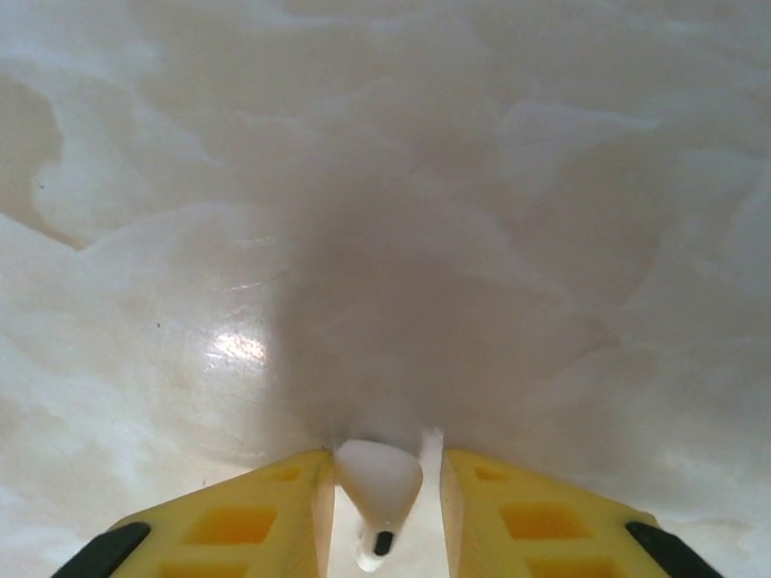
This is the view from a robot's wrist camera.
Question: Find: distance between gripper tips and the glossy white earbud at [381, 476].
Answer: Straight-line range from the fingertips to the glossy white earbud at [381, 476]: 7 millimetres.

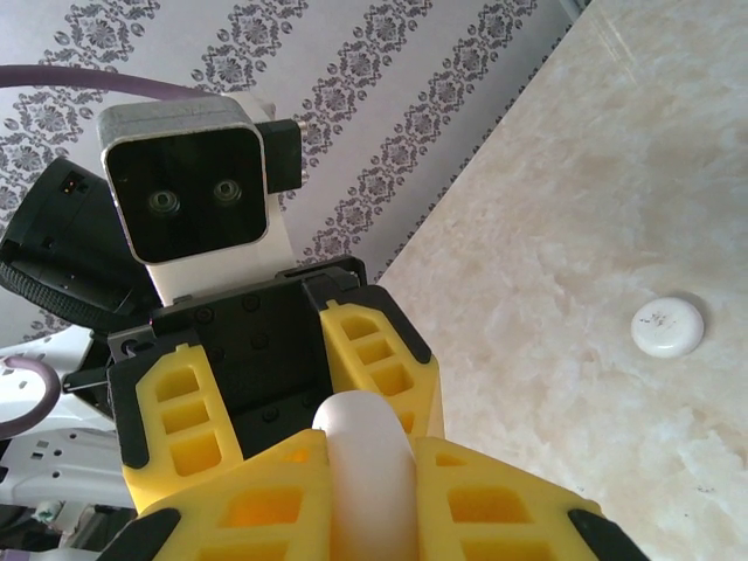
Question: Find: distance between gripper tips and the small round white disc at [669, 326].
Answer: Straight-line range from the fingertips to the small round white disc at [669, 326]: 339 millimetres.

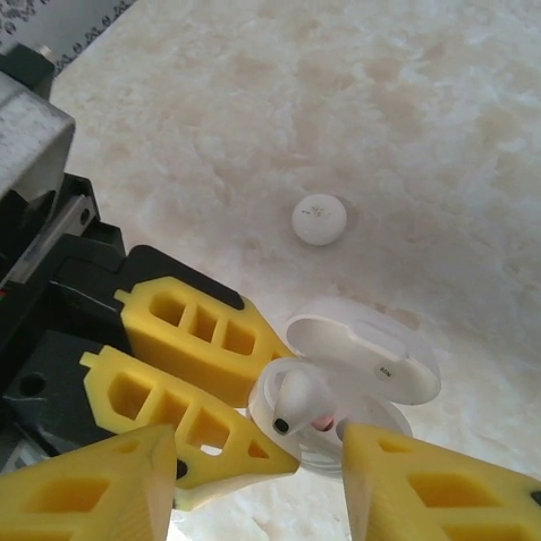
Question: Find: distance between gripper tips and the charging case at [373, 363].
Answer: Straight-line range from the fingertips to the charging case at [373, 363]: 42 millimetres.

